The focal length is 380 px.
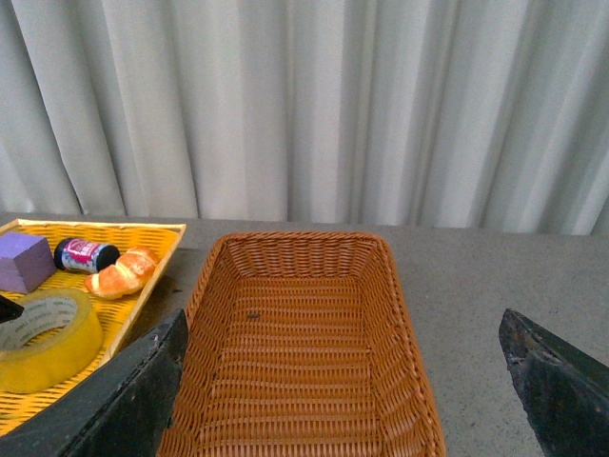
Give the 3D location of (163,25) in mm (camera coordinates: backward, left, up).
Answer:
(-565, 213, 313)

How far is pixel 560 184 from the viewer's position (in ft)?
2.226

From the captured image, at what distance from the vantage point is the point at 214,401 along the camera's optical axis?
37.7cm

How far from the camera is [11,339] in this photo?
422 millimetres

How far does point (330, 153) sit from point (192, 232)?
0.943 feet

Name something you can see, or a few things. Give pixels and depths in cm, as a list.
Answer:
- tape [48,347]: 38.1 cm
- basket [205,306]: 43.6 cm

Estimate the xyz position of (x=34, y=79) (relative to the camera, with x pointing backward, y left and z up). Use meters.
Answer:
(-0.608, 0.438, 0.249)

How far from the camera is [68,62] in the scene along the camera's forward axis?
1.914 ft

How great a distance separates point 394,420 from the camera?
1.122ft

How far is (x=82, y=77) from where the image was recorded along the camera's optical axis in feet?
1.992

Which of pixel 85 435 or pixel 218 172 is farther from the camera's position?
pixel 218 172

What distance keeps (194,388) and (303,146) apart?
447 mm

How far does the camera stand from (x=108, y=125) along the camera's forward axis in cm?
66.6

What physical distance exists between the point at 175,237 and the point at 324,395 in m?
0.335

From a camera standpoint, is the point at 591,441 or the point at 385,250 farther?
the point at 385,250

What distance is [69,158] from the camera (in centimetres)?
66.3

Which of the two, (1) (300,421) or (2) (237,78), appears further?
(2) (237,78)

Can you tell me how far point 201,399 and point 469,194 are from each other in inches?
22.07
